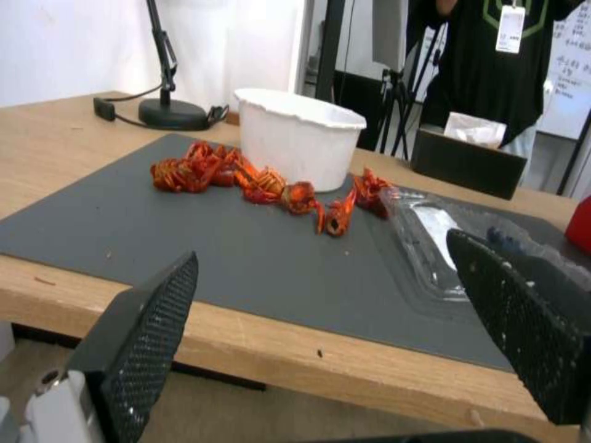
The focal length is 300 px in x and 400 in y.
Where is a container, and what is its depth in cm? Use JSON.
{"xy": [298, 136], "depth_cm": 43.5}
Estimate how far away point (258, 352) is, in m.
0.216
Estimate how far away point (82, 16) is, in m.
0.795
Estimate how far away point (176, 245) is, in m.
0.302
